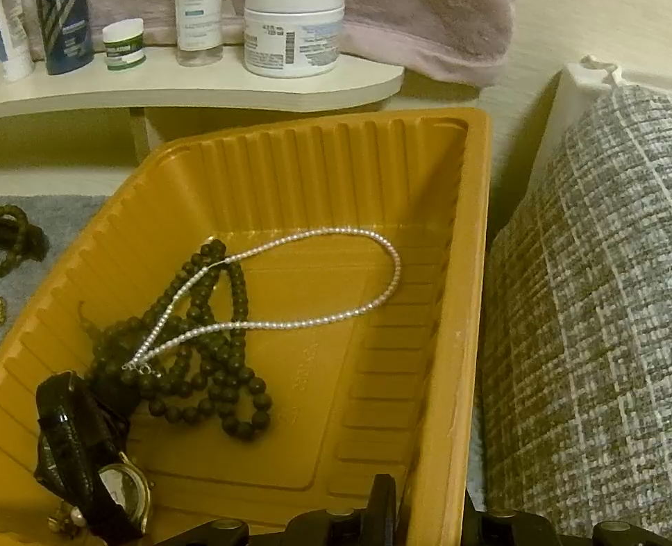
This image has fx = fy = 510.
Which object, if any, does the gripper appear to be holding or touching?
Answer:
The side of the orange tray
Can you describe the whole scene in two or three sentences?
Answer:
An orange plastic tray holds a white pearl-like necklace, a tangle of dark beads and a watch with a black strap. Behind it is a pale shelf with toiletry-style containers and a pinkish towel, and a grey woven cushion stands to the right. Dark gripper parts show along the bottom edge.
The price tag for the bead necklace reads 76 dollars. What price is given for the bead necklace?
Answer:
The bead necklace is priced at 76 dollars.
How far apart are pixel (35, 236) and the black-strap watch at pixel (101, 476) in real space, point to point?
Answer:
0.226 m
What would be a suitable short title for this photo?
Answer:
Jewellery and a watch in a tray
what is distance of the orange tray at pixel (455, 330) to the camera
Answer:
0.136 m
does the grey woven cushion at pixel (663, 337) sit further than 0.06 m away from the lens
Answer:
yes
